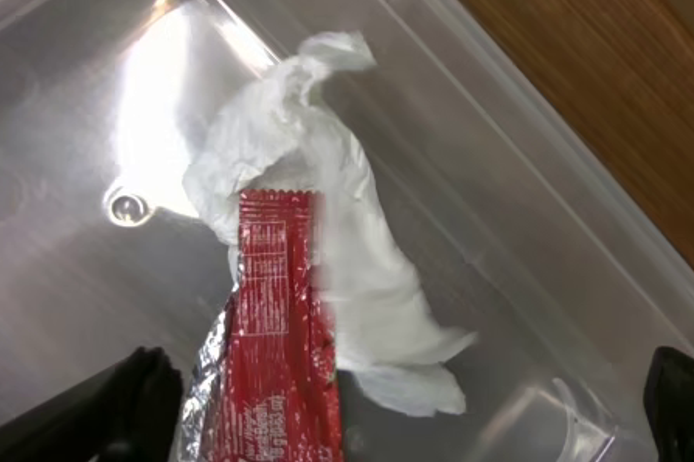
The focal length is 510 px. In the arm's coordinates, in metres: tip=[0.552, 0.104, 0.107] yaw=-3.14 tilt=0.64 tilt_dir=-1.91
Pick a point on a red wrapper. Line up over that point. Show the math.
Red wrapper: at (286, 335)
Where the gripper would land: (354, 327)
Gap right in the picture ≈ -0.023 m
Gap up in the picture ≈ -0.002 m
Picture right, in the arm's axes = (cos(yaw), sin(yaw)) = (cos(-3.14), sin(-3.14)) = (-1.000, -0.002)
Picture up, in the arm's axes = (-sin(yaw), cos(yaw)) = (0.002, -1.000)
Move = gap right · picture right + gap up · picture up = -0.023 · (-1.000, -0.002) + (-0.002) · (0.002, -1.000) = (0.023, 0.002) m
Target = tip + move = (0.552, 0.104) + (0.023, 0.002) = (0.575, 0.106) m
Distance to move = √(0.023² + 0.002²) = 0.023 m
Lined up before the move (within 0.02 m)? 0.023 ≥ 0.02, so no
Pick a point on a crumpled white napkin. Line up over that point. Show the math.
Crumpled white napkin: at (329, 211)
Where the gripper would land: (354, 327)
Gap right in the picture ≈ -0.010 m
Gap up in the picture ≈ 0.039 m
Picture right, in the arm's axes = (cos(yaw), sin(yaw)) = (cos(-3.14), sin(-3.14)) = (-1.000, -0.002)
Picture up, in the arm's axes = (-sin(yaw), cos(yaw)) = (0.002, -1.000)
Move = gap right · picture right + gap up · picture up = -0.010 · (-1.000, -0.002) + 0.039 · (0.002, -1.000) = (0.010, -0.039) m
Target = tip + move = (0.552, 0.104) + (0.010, -0.039) = (0.562, 0.065) m
Distance to move = √(0.010² + (-0.039)²) = 0.040 m
Lined up before the move (within 0.02 m)? 0.040 ≥ 0.02, so no
